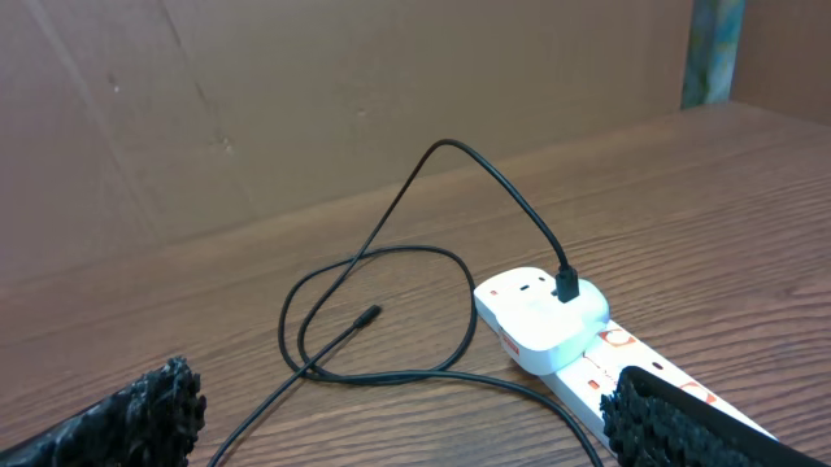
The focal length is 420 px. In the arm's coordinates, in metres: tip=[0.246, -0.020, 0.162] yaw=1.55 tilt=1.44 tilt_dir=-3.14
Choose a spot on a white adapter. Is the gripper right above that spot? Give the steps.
White adapter: at (569, 345)
Where the gripper would land: below the image
Gap right in the image ~ 0.069 m
Gap up in the image ~ 0.118 m
Image right, in the arm's axes = (cos(yaw), sin(yaw)) = (cos(1.55), sin(1.55)) = (0.021, 1.000)
Image up, in the arm's axes = (-sin(yaw), cos(yaw)) = (-1.000, 0.021)
Move = gap right * image right + gap up * image up = 0.069 * (0.021, 1.000) + 0.118 * (-1.000, 0.021) = (-0.117, 0.071) m
Goal = tip + move = (0.246, -0.020) + (-0.117, 0.071) = (0.129, 0.051) m
Distance to move = sqrt((-0.117)**2 + 0.071**2) = 0.137 m
Lined up (within 0.02 m)? 0.137 >= 0.02, so no
